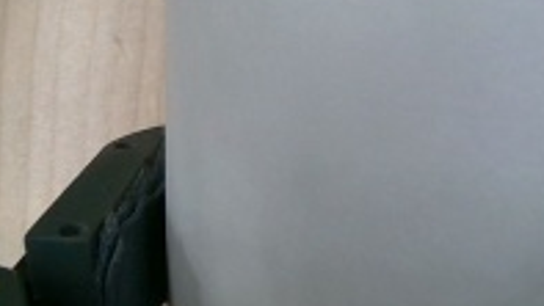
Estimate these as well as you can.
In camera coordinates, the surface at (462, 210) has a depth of 6 centimetres.
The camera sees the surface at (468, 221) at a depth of 6 centimetres.
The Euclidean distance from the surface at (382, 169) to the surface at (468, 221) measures 1 centimetre.
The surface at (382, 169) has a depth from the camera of 6 centimetres.
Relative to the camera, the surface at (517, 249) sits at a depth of 6 centimetres.
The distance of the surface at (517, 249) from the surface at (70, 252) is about 5 centimetres.
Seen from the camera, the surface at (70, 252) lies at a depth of 7 centimetres.
